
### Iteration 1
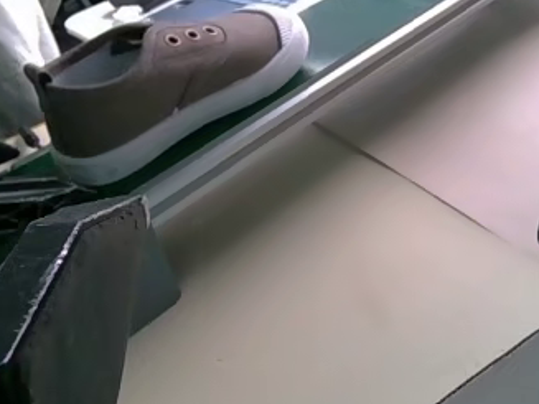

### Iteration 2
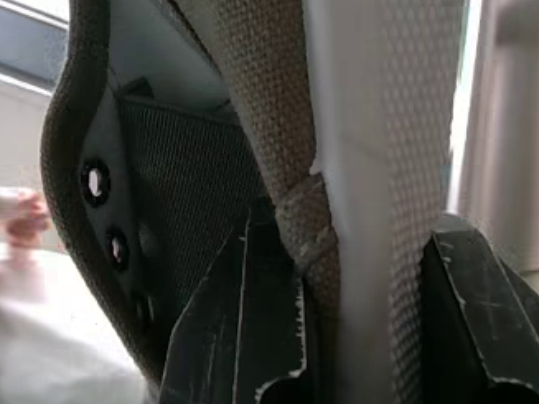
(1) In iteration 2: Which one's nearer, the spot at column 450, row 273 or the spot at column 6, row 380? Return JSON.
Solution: {"result": "spot at column 450, row 273"}
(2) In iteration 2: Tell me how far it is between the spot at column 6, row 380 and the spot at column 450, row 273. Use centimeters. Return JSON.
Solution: {"result_cm": 100.9}
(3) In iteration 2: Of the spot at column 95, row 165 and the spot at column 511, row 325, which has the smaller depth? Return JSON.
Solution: {"result": "spot at column 511, row 325"}
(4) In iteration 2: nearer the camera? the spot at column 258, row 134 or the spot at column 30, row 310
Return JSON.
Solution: {"result": "spot at column 258, row 134"}
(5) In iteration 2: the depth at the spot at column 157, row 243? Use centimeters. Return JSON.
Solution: {"result_cm": 13.6}
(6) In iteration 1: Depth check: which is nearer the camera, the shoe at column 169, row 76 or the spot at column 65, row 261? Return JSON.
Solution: {"result": "spot at column 65, row 261"}
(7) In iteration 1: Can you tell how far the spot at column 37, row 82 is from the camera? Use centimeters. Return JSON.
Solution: {"result_cm": 33.2}
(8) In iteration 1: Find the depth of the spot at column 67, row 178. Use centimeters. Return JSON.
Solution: {"result_cm": 34.4}
